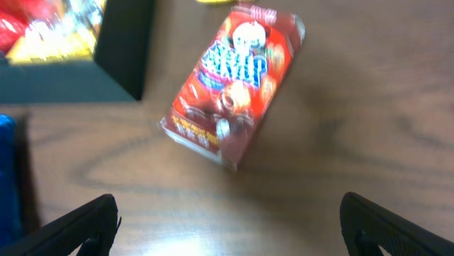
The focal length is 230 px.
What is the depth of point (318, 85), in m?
0.229
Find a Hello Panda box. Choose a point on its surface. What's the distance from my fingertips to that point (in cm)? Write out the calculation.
Where the fingertips would meet: at (224, 211), depth ~ 9.5 cm
Hello Panda box: at (211, 120), depth ~ 18.1 cm
Ahead = object depth - fingertip depth = 18.1 - 9.5 = 8.6 cm
Right of the fingertips ~ -1.0 cm
Down from the fingertips ~ -4.0 cm
Distance = sqrt(ahead**2 + right**2 + down**2) = sqrt(8.6**2 + (-1.0)**2 + (-4.0)**2) = 9.5 cm
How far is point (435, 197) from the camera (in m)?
0.192
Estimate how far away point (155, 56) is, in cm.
25.2
